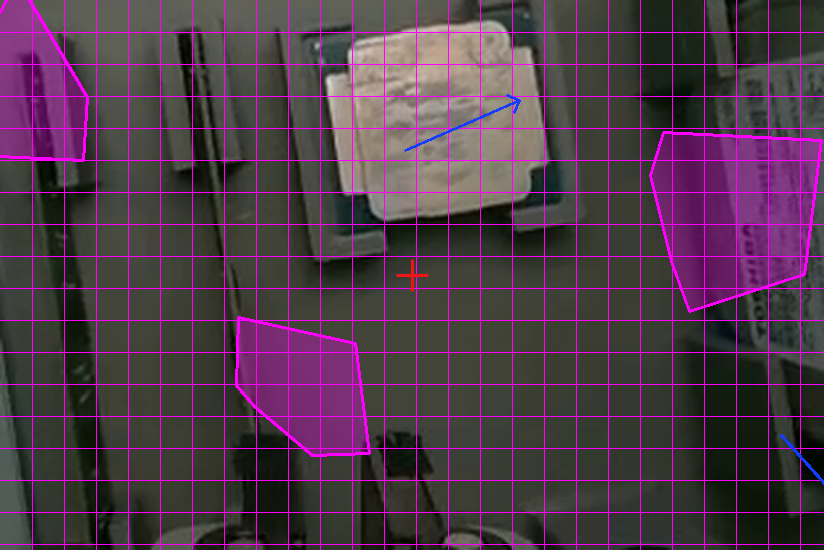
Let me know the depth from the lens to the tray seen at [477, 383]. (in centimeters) around 24.8 cm
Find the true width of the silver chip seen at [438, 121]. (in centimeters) around 4.4 cm
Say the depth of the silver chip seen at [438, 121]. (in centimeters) around 23.7 cm
